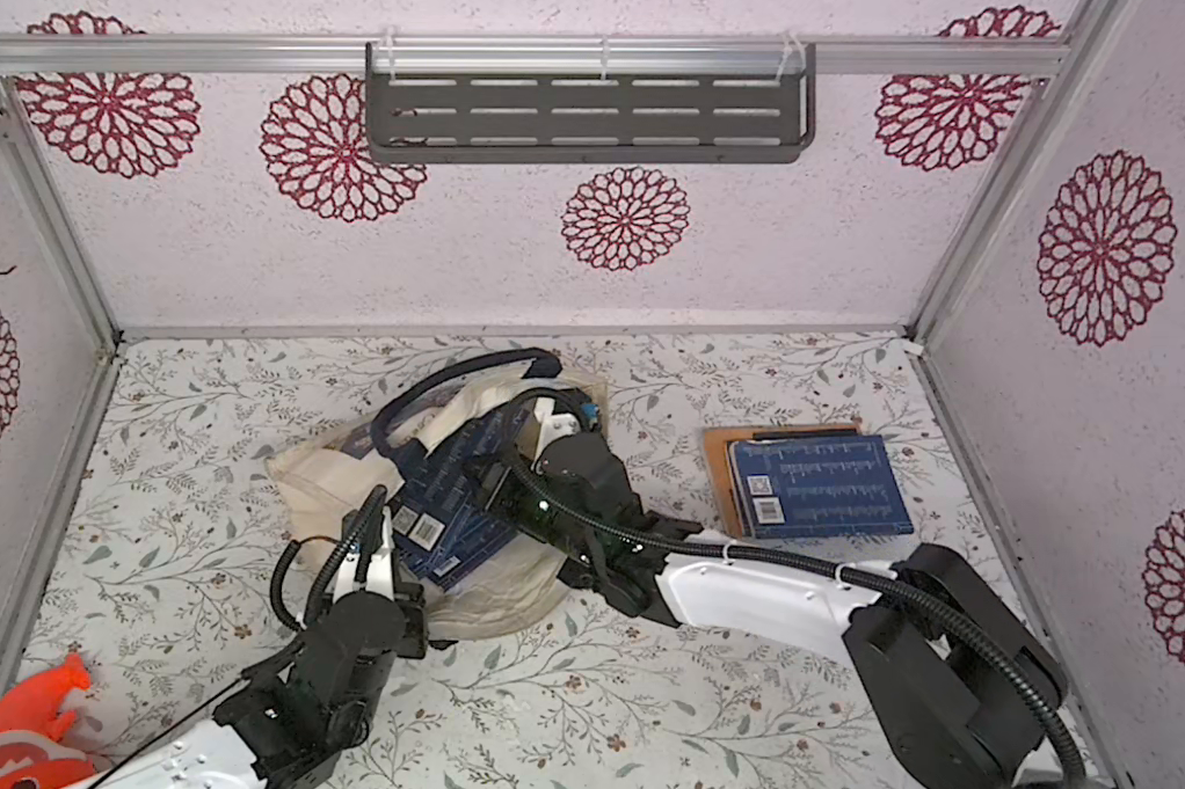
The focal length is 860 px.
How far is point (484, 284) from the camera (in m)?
1.225
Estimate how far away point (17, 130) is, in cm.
99.5
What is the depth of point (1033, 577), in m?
1.037
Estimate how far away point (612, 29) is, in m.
0.944
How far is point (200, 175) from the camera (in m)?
1.078
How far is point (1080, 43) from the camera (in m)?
0.925
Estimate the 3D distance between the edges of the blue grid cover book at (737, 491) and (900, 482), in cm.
19.3
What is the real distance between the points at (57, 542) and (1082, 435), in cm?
119.1
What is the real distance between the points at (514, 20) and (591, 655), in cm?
69.2
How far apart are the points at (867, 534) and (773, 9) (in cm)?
59.8
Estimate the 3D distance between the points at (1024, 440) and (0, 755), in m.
1.197
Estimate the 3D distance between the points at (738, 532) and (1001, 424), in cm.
39.7
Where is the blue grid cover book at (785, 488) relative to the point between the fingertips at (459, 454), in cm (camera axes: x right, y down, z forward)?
38.5, 4.7, 14.4
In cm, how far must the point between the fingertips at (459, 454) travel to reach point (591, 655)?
26.6
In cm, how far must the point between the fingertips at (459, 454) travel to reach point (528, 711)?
27.4
